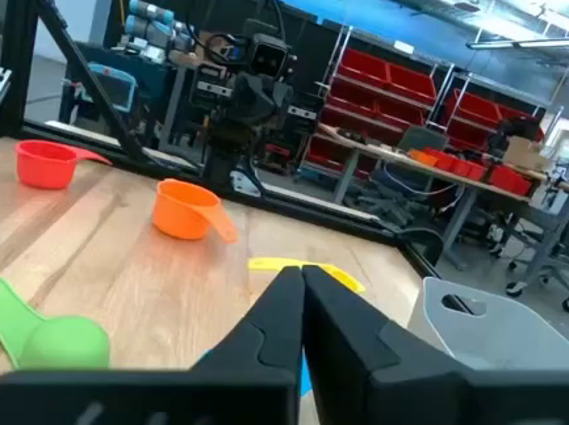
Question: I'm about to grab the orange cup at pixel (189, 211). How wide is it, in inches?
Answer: About 4 in, judging by the image.

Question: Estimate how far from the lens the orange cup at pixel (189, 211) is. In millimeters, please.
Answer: It's about 521 mm away.

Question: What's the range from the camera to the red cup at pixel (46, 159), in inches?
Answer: It's roughly 21 in from the lens.

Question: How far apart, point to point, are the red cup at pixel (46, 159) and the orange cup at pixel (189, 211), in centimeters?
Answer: I'd say 20 cm.

